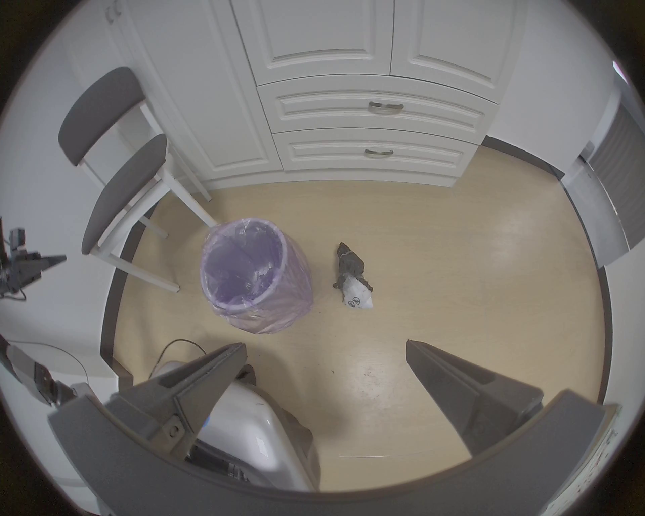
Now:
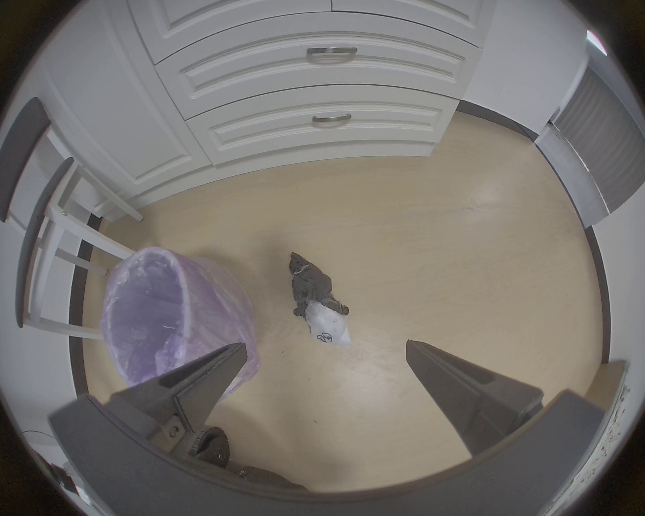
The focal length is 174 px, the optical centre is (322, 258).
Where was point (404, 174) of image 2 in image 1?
[429, 200]
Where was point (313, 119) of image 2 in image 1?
[365, 151]
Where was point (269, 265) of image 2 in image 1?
[319, 250]
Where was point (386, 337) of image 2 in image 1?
[396, 315]
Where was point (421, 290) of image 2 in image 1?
[427, 286]
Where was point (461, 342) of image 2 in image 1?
[455, 334]
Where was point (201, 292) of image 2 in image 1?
[291, 249]
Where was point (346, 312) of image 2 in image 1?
[371, 290]
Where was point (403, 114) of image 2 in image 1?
[433, 153]
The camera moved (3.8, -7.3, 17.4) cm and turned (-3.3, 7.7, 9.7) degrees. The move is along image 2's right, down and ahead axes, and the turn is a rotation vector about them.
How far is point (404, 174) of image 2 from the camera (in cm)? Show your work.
Match in image 1: (429, 200)
Lens distortion: too large to triangulate
Estimated depth ≈ 54.0 cm
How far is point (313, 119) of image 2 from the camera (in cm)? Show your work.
Match in image 1: (365, 151)
Lens distortion: too large to triangulate
Estimated depth ≈ 40.3 cm
